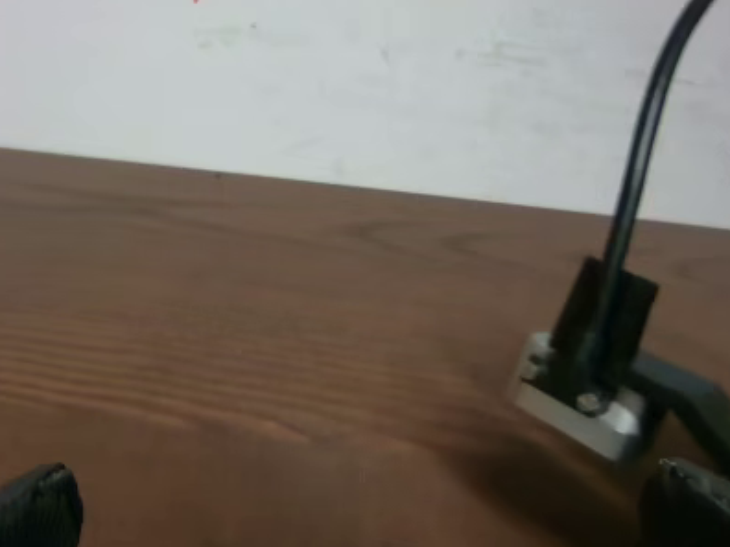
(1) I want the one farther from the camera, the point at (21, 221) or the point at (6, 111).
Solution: the point at (6, 111)
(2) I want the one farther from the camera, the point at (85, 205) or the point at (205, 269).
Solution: the point at (85, 205)
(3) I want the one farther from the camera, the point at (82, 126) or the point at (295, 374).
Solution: the point at (82, 126)
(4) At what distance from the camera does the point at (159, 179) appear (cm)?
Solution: about 59.2cm
